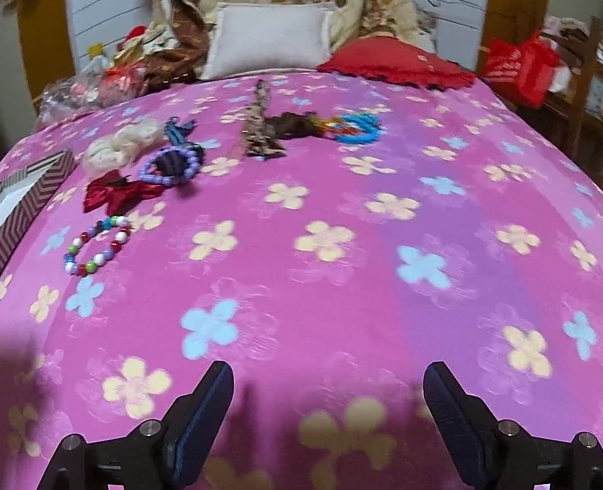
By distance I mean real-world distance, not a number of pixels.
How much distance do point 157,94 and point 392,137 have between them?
2.130 ft

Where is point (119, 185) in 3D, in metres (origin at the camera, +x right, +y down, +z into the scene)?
(-0.189, -0.068, 0.269)

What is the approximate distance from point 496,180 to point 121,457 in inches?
15.11

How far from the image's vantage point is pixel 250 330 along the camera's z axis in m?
0.164

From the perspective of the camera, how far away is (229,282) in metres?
0.190

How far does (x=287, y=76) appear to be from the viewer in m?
0.647

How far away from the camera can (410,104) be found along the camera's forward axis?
484mm

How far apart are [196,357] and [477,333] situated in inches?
6.52

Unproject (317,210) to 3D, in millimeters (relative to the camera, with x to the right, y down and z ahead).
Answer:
(13, -28, 243)

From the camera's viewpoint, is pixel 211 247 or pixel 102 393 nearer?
pixel 102 393

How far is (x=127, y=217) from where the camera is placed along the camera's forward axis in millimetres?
255

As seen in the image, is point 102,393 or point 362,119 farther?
point 362,119

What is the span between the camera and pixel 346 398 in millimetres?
132

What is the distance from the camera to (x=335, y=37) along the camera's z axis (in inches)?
35.25

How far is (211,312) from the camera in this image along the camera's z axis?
0.174m

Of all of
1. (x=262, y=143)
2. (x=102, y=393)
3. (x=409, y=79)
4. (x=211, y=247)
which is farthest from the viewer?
(x=409, y=79)

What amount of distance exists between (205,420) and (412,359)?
11.3 cm

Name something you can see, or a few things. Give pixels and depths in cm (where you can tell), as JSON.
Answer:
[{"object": "red cushion", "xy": [395, 61], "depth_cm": 62.4}, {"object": "blue ring", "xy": [360, 127]}, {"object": "pale pillow", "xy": [268, 39], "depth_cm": 82.3}]
